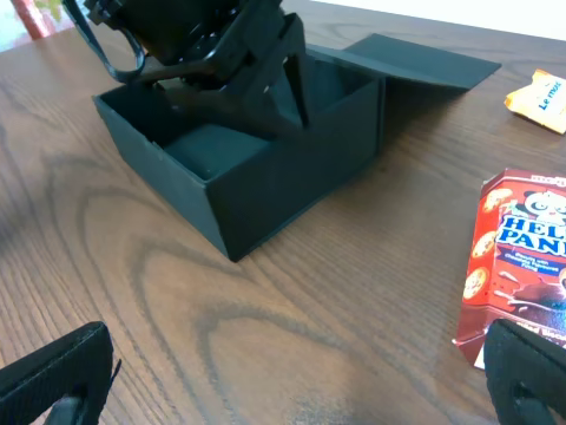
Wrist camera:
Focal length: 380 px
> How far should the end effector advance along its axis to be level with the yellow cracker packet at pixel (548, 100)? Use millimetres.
307 millimetres along the approach axis.
